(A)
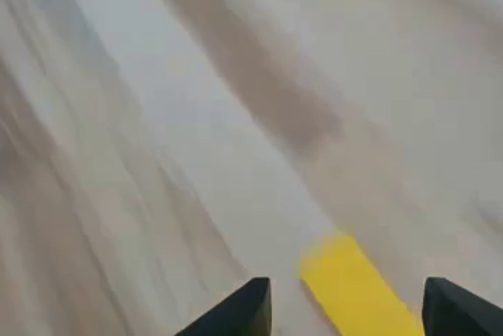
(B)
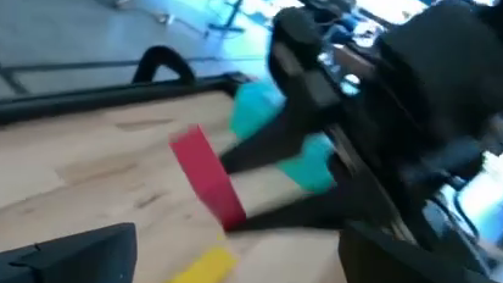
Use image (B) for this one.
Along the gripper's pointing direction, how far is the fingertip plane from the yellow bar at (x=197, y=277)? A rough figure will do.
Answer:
7 inches
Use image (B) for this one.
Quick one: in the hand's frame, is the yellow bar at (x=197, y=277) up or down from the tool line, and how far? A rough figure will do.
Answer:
5 inches down
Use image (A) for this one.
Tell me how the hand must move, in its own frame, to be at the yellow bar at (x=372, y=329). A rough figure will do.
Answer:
1 inch right / 2 inches down / 3 inches forward
